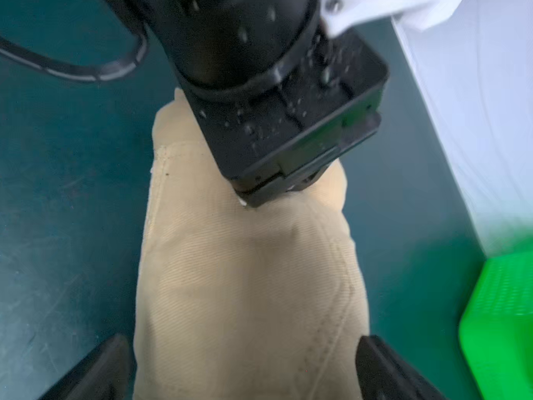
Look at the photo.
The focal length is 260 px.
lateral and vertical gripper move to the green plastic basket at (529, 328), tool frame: right: 34.4cm and down: 16.4cm
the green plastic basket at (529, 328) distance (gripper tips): 40.9cm
